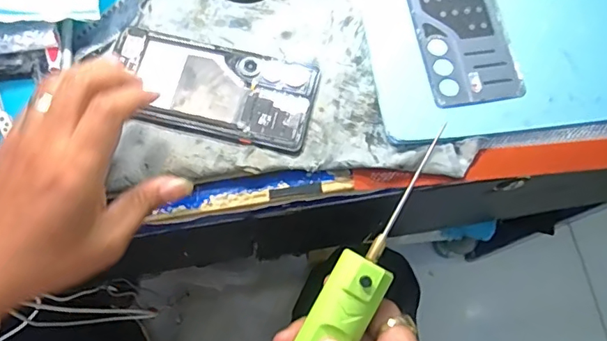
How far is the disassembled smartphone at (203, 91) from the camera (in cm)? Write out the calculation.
Edges: (113, 52), (315, 96)
Actual span across the view ≈ 16.1 cm
Apparent span = sqrt((315 - 113)^2 + (96 - 52)^2) = 207 px
Focal length ≈ 500 px
Depth = focal length * actual span / apparent span = 500 * 16.1 / 207 = 38.9 cm
